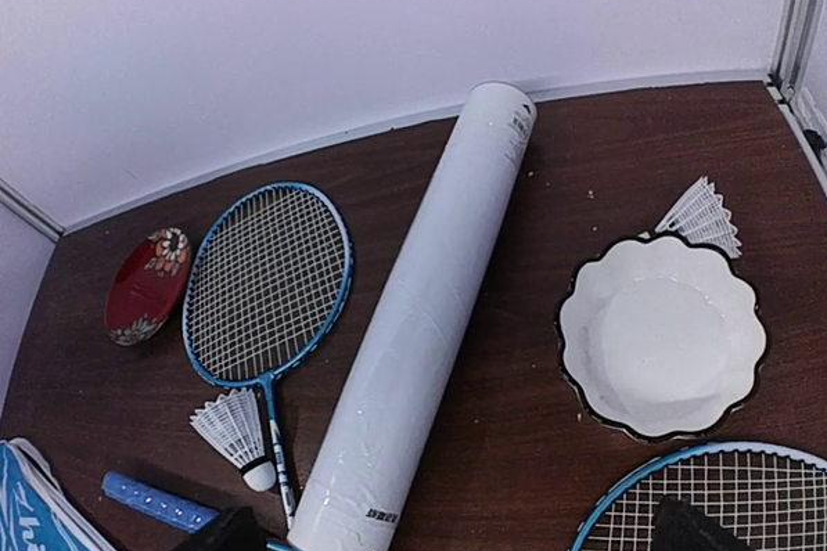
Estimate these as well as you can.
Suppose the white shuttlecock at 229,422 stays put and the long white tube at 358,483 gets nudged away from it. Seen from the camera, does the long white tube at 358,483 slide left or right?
Right
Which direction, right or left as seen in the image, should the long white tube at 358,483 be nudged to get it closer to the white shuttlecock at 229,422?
Left
